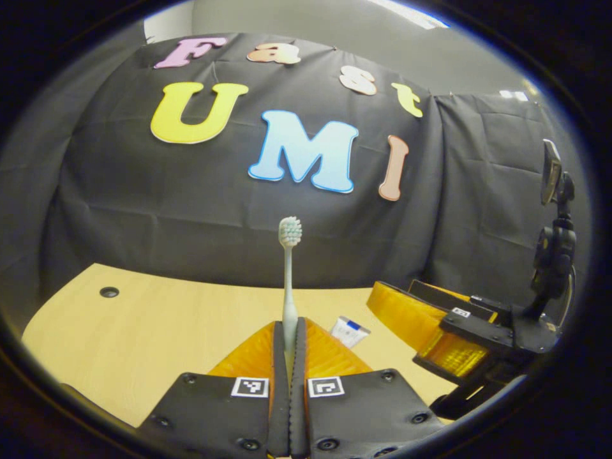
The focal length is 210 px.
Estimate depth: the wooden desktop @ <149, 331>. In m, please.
0.274

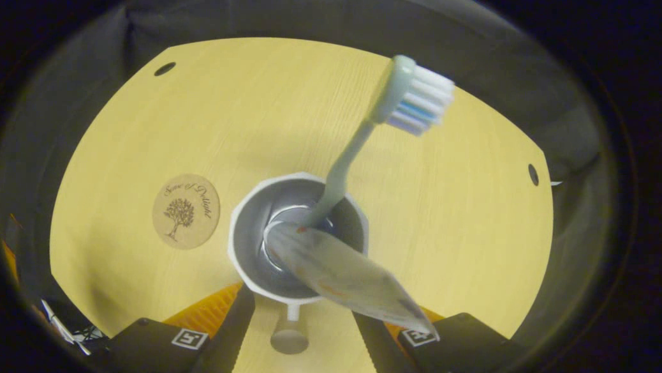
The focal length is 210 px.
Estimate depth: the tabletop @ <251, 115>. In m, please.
0.217

